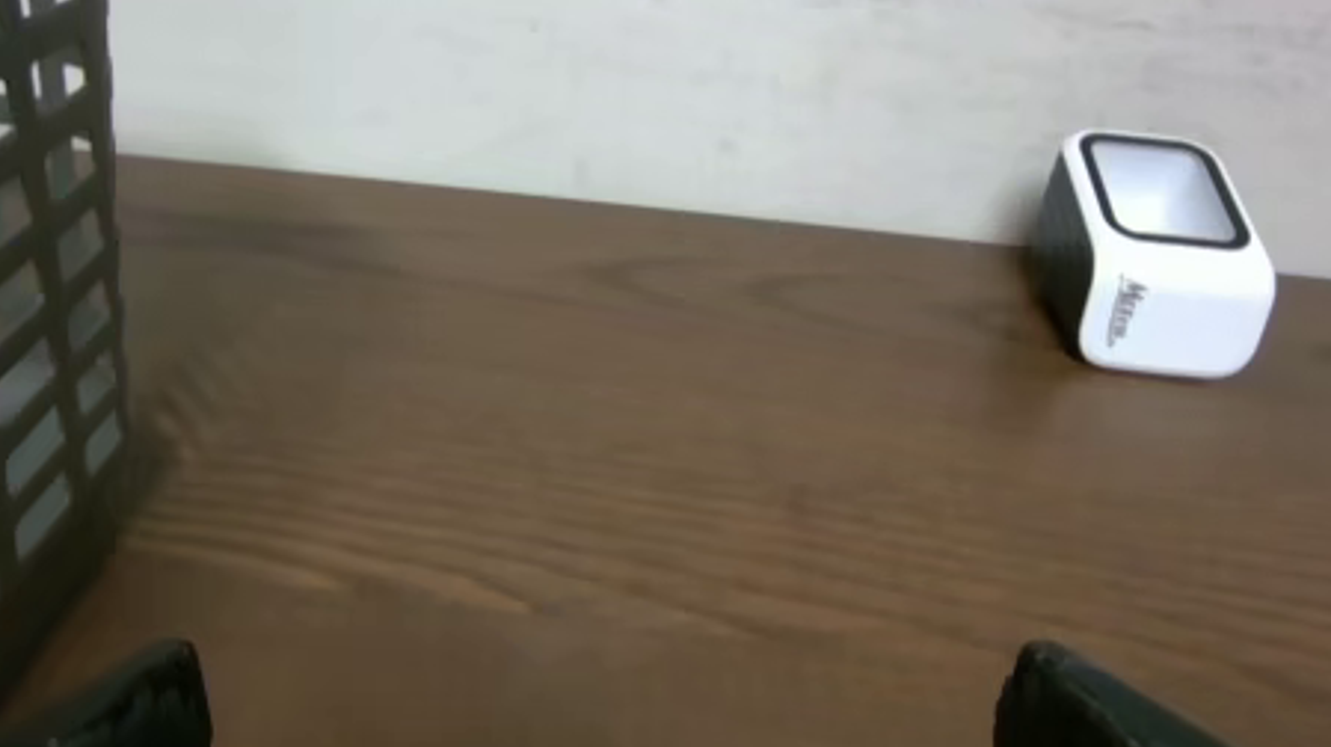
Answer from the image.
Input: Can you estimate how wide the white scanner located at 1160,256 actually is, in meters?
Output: 0.131 m
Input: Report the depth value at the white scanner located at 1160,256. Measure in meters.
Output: 0.457 m
